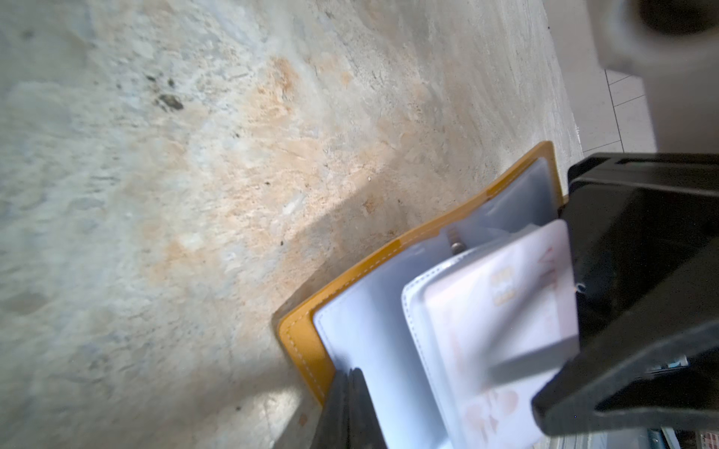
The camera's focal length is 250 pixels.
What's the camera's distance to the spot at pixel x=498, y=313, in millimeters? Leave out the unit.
84
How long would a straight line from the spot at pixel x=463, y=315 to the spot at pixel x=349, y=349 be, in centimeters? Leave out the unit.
4.3
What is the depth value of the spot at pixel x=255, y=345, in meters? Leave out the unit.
0.084
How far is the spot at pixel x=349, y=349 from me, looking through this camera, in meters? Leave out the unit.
0.097
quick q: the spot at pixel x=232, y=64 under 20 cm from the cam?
yes
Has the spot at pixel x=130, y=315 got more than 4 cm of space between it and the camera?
yes
